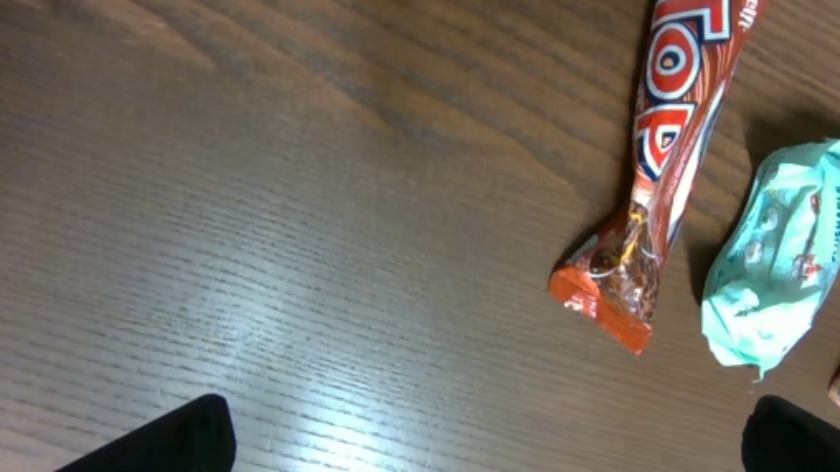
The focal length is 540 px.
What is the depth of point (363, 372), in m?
0.251
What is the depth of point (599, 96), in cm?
24.5
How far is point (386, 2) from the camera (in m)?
0.221
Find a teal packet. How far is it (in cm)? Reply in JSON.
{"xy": [771, 278], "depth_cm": 24.3}
